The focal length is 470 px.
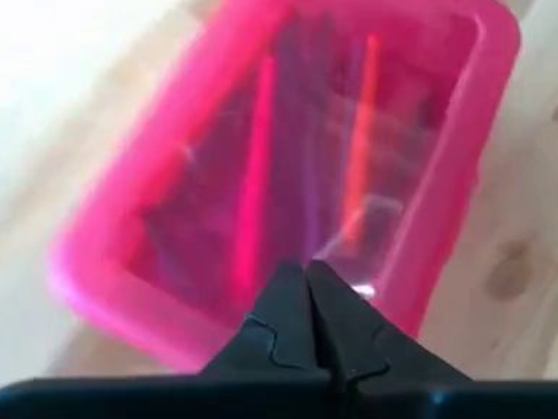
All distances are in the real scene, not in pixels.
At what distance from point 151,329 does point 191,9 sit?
7.80 inches

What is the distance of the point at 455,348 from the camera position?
0.225 meters

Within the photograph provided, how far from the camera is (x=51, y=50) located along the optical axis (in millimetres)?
265

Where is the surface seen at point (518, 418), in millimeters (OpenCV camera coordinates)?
(18, 16, 35)

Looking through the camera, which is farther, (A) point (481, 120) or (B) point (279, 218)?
(B) point (279, 218)

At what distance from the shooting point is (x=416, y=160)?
0.825 ft

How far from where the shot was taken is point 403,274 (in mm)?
176

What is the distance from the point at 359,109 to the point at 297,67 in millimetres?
43

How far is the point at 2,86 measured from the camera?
25.5 cm

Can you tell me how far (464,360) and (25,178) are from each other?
0.235m

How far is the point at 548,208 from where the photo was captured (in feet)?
0.833

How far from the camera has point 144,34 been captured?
10.76 inches

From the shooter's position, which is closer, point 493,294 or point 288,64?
point 493,294

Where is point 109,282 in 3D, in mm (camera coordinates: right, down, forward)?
(-64, 28, 176)

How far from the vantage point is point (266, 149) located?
0.806 ft

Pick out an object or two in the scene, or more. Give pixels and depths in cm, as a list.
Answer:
- school supplies (359, 112): 25.9 cm

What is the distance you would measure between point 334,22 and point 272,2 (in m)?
0.050

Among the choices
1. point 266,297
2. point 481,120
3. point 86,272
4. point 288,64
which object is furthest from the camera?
point 288,64
